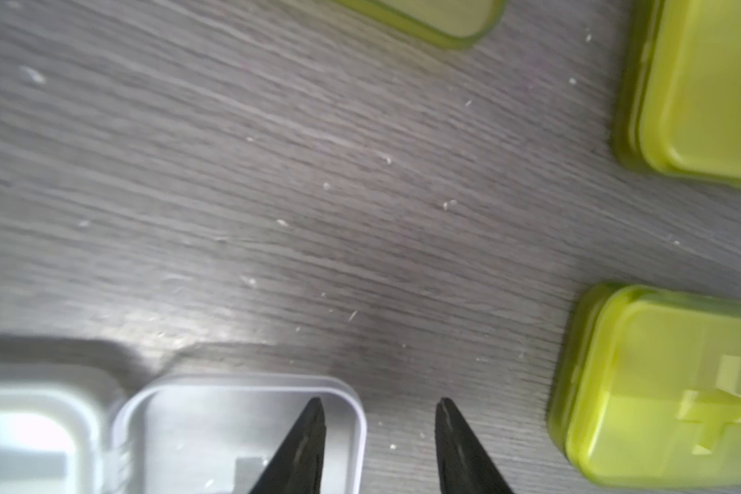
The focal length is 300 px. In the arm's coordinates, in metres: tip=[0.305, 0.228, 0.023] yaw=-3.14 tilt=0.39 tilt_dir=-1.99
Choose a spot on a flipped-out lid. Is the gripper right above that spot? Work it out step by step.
Flipped-out lid: at (180, 447)
Where the gripper would land: (386, 390)
Gap right in the picture ≈ -0.067 m
Gap up in the picture ≈ -0.012 m
Picture right, in the arm's axes = (cos(yaw), sin(yaw)) = (cos(-3.14), sin(-3.14)) = (-1.000, -0.002)
Picture up, in the arm's axes = (-sin(yaw), cos(yaw)) = (0.002, -1.000)
Move = gap right × picture right + gap up × picture up = -0.067 × (-1.000, -0.002) + (-0.012) × (0.002, -1.000) = (0.067, 0.012) m
Target = tip + move = (0.305, 0.228) + (0.067, 0.012) = (0.372, 0.240) m
Length of the move = √(0.067² + 0.012²) = 0.068 m
Lined up (within 0.02 m)? 0.068 ≥ 0.02, so no
